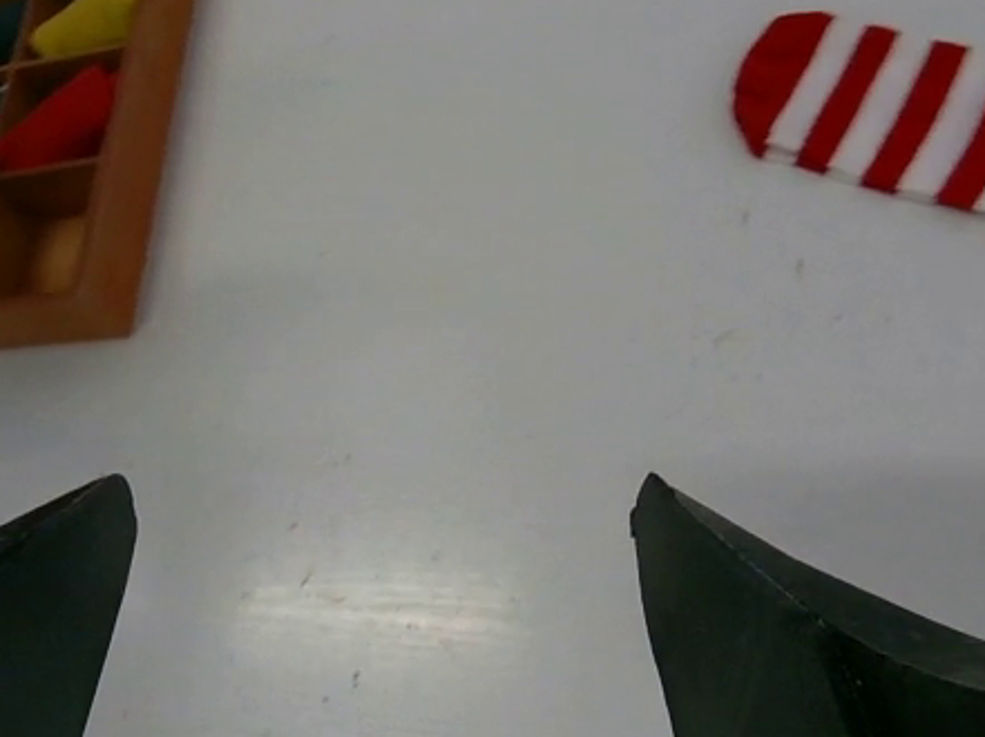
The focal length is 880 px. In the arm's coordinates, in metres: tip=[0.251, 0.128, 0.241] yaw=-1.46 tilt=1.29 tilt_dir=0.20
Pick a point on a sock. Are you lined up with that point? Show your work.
Sock: at (887, 110)
Going straight down, the gripper lands at: (588, 660)
Gap right in the picture ~ 0.156 m
Gap up in the picture ~ 0.238 m
Picture right, in the arm's axes = (cos(yaw), sin(yaw)) = (cos(-1.46), sin(-1.46)) = (0.111, -0.994)
Picture up, in the arm's axes = (-sin(yaw), cos(yaw)) = (0.994, 0.111)
Move = gap right * picture right + gap up * picture up = 0.156 * (0.111, -0.994) + 0.238 * (0.994, 0.111) = (0.254, -0.129) m
New position = tip + move = (0.251, 0.128) + (0.254, -0.129) = (0.505, -0.001) m
Distance to move = sqrt(0.254**2 + (-0.129)**2) = 0.285 m
Lined up (within 0.02 m)? 0.285 >= 0.02, so no
